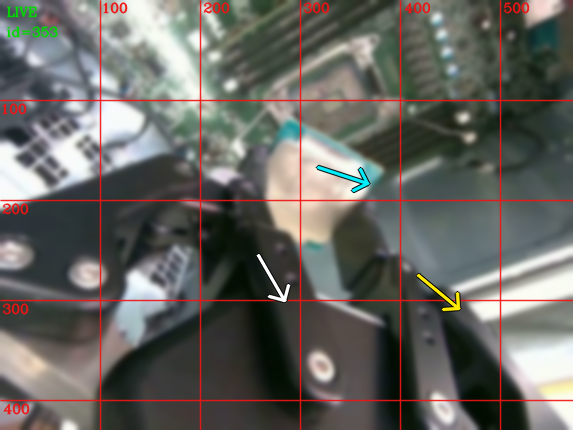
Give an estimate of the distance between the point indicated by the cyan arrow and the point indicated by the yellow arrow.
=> ~5.9 centimeters.
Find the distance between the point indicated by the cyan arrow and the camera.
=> ~14.5 centimeters.
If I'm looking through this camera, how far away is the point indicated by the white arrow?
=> ~7.2 centimeters.
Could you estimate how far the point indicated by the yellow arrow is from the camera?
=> ~10.7 centimeters.
